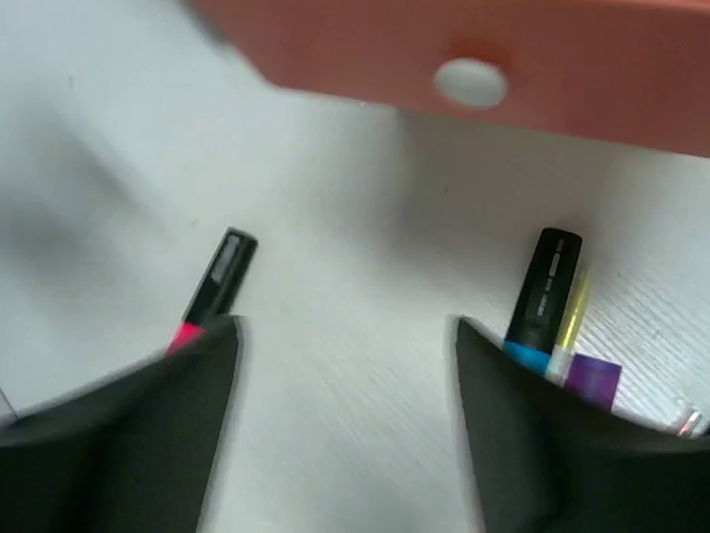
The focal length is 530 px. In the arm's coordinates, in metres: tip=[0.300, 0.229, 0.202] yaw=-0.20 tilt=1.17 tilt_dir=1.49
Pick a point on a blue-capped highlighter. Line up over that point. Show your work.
Blue-capped highlighter: at (535, 325)
Spot straight below the gripper: (441, 375)
Error right in the image ~ 0.056 m
Error up in the image ~ 0.027 m
Image right, in the arm's axes = (cos(yaw), sin(yaw)) = (cos(-0.20), sin(-0.20)) = (0.980, -0.199)
Image up, in the arm's axes = (-sin(yaw), cos(yaw)) = (0.199, 0.980)
Move = error right * image right + error up * image up = 0.056 * (0.980, -0.199) + 0.027 * (0.199, 0.980) = (0.060, 0.015) m
New position = tip + move = (0.300, 0.229) + (0.060, 0.015) = (0.360, 0.244) m
Distance to move = sqrt(0.060**2 + 0.015**2) = 0.062 m
Already lined up (within 0.02 m)? 0.062 >= 0.02, so no
